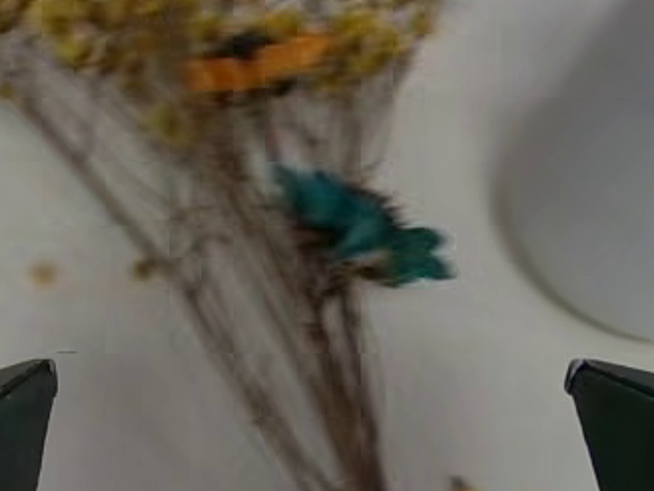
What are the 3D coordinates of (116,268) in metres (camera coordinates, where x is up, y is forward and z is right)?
(-0.006, 0.214, -0.058)

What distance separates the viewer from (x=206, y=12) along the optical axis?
0.226 m

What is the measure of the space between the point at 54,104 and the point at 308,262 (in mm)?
101

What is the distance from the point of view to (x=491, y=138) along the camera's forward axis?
0.845 ft

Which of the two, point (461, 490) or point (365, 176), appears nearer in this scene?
point (461, 490)

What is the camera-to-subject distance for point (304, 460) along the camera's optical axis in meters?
0.190

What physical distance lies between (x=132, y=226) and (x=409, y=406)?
0.300 ft

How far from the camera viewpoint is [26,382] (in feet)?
0.289

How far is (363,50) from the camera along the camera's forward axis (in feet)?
0.806

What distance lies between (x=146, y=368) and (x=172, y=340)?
0.010 metres

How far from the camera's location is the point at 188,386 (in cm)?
19.7

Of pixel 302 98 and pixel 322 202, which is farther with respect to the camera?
pixel 302 98

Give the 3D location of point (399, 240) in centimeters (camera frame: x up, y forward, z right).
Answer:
(0.1, 18.1, 1.6)

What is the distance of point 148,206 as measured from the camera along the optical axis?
0.744 feet

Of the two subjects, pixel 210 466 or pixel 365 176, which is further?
pixel 365 176

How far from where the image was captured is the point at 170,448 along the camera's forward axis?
0.614 feet

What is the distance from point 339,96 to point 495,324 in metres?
0.087

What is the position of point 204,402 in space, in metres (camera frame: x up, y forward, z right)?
(-0.040, 0.195, -0.031)

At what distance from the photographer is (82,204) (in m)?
0.225

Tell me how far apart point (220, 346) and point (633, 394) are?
0.419ft

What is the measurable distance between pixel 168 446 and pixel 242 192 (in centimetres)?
7.8
